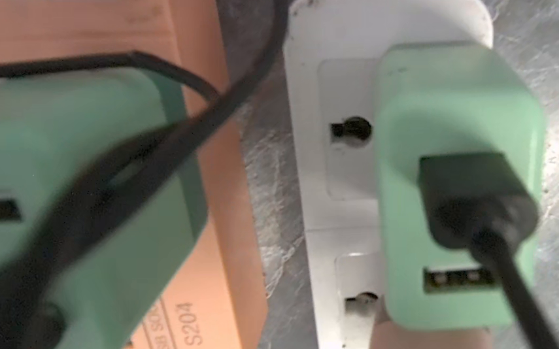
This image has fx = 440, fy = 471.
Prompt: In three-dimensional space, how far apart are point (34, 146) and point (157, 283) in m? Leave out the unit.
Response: 0.035

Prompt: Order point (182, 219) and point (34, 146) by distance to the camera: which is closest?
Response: point (34, 146)

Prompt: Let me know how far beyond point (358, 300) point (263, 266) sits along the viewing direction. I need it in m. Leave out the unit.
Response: 0.038

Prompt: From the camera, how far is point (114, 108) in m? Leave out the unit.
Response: 0.086

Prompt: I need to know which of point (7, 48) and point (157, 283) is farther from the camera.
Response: point (7, 48)

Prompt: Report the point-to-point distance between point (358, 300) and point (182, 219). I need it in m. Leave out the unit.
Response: 0.053

